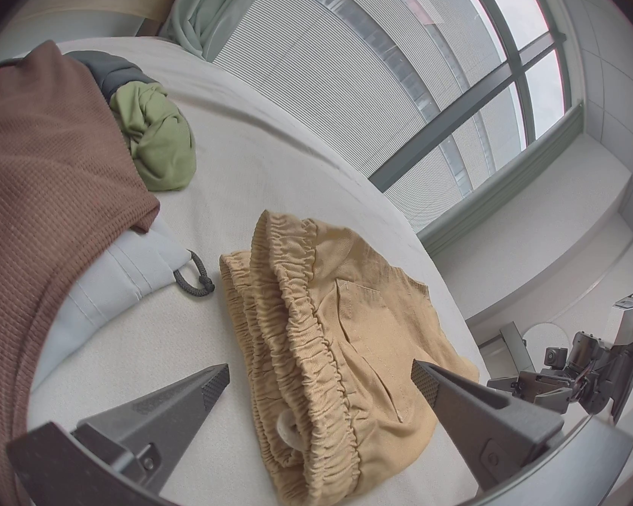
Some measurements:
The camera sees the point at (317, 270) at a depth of 120 mm.
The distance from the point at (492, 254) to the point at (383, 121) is 1564 mm.
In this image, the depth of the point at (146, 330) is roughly 76 mm.
